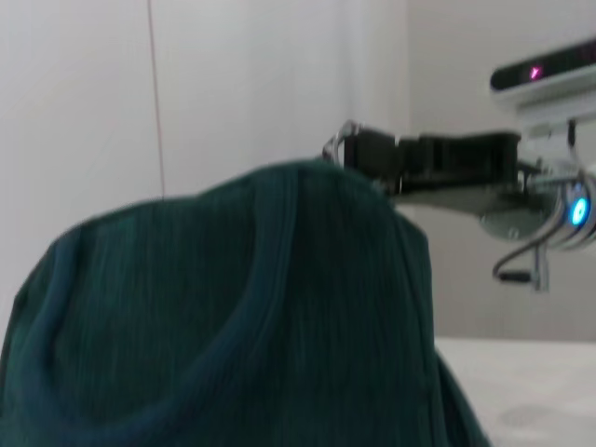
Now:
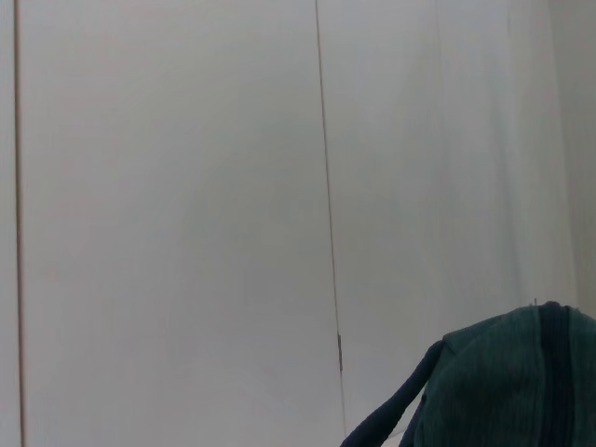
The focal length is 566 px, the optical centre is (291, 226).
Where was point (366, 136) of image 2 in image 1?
[199, 49]
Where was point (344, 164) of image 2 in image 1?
[173, 77]
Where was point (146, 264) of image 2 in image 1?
out of view
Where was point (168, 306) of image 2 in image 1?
out of view
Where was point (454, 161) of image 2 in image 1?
[297, 86]
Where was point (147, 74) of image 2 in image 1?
out of view
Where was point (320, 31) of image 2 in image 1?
out of view
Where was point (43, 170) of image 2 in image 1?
out of view
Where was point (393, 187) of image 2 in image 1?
[230, 107]
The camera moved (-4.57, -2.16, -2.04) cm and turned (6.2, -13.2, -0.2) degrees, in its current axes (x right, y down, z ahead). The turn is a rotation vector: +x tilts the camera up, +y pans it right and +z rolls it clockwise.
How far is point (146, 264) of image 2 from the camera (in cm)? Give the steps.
In image 1: out of view, so can't triangulate
Depth by eye ≈ 47.7 cm
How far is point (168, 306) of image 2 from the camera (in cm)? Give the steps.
In image 1: out of view, so can't triangulate
Depth by eye ≈ 49.0 cm
